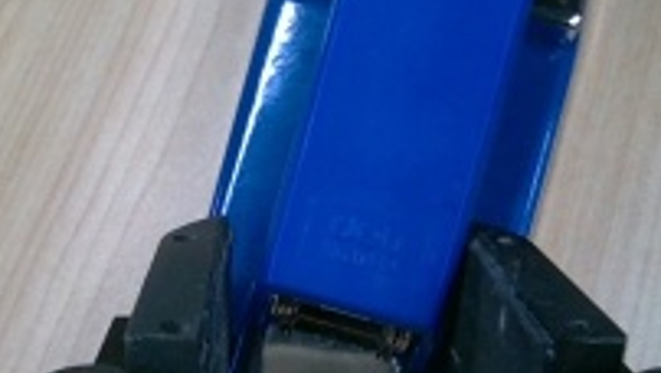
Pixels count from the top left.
What's the depth of the point at (430, 103) in this frame? (Unit: centimetres)

9.0 cm

Distance of the point at (188, 89) from the lens? (Unit: centimetres)

14.0 cm

Estimate the distance from the camera to the point at (597, 178). (Unit: centimetres)

13.5 cm

